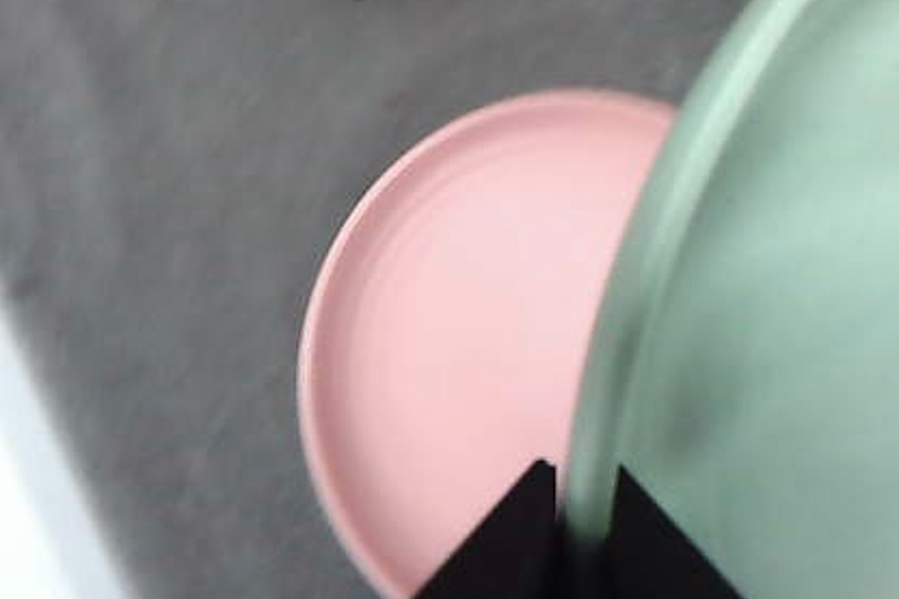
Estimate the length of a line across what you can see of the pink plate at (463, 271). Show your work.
True size ≈ 18.1 cm
Edges: (376, 587), (526, 95)
Apparent size = √((526 − 376)² + (587 − 95)²) = 514 px
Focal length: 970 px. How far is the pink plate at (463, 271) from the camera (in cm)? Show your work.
Depth = focal length × true size ÷ apparent size = 970 × 18.1 ÷ 514 = 34.2 cm
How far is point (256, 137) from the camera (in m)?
0.346
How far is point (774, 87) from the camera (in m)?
0.131
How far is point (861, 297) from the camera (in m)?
0.162
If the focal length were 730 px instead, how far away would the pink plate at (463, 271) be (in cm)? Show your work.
Depth = focal length × true size ÷ apparent size = 730 × 18.1 ÷ 514 = 25.7 cm
